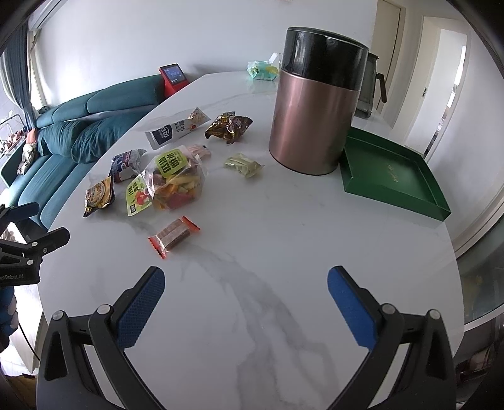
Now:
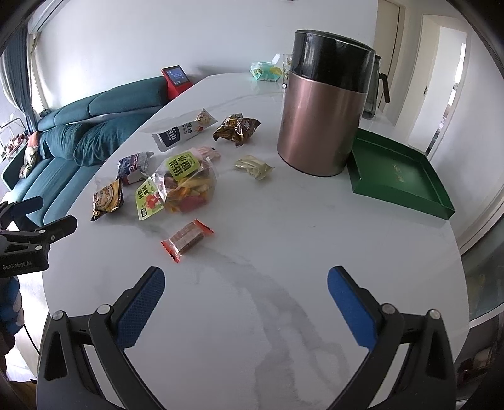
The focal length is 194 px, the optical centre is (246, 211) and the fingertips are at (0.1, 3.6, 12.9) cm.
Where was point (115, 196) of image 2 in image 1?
[106, 193]
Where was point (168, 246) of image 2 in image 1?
[154, 242]
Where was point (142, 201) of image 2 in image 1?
[131, 197]
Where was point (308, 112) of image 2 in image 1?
[299, 110]
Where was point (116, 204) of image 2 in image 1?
[107, 201]
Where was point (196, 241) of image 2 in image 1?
[182, 237]
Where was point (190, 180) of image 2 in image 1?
[178, 177]
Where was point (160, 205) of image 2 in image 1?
[148, 202]
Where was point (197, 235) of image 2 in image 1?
[183, 232]
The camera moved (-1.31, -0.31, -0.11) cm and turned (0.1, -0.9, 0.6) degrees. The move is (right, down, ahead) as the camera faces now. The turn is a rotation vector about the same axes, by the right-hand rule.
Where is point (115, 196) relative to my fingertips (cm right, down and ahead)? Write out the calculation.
Match in image 1: (106, 193)
Lens distortion: too large to triangulate
Depth ≈ 25.8 cm
Right of the camera ≈ -21.0 cm
Down from the camera ≈ -2.3 cm
From the fingertips = (right, down, depth) − fingertips = (-21.0, -2.3, 25.8) − (0.1, 3.6, 12.9) = (-21.1, -5.9, 12.9) cm
Between the fingers? no
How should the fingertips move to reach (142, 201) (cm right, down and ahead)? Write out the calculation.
Match in image 1: (131, 197)
Lens distortion: too large to triangulate
Depth ≈ 25.2 cm
Right of the camera ≈ -15.2 cm
Down from the camera ≈ -1.5 cm
From the fingertips = (right, down, depth) − fingertips = (-15.2, -1.5, 25.2) − (0.1, 3.6, 12.9) = (-15.3, -5.1, 12.3) cm
Between the fingers? no
